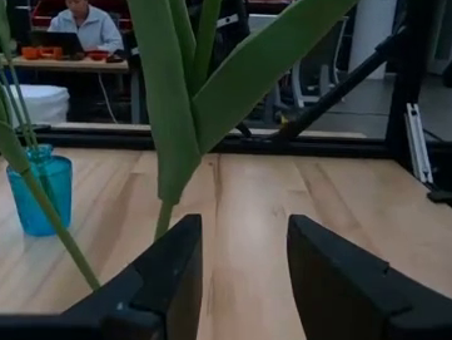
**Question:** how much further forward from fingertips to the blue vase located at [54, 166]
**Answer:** 33.4 cm.

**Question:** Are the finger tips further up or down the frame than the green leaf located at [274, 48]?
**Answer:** Down.

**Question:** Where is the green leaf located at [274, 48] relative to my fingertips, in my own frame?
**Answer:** Right 0.5 cm, up 4.8 cm and forward 1.2 cm.

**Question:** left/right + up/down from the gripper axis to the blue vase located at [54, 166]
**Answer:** Left 19.3 cm and down 10.2 cm.

